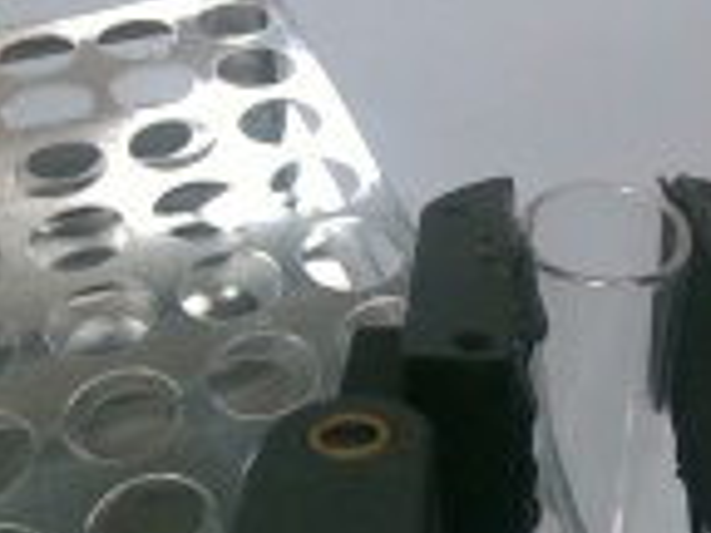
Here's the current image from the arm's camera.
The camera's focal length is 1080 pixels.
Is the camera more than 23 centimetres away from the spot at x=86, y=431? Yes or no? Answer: No.
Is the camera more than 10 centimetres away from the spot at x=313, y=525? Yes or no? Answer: No.
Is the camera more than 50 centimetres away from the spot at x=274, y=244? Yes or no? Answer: No.
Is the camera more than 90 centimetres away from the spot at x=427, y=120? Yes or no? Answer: No.
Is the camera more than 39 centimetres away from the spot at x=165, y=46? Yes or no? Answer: No.
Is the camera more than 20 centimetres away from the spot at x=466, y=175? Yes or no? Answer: Yes.
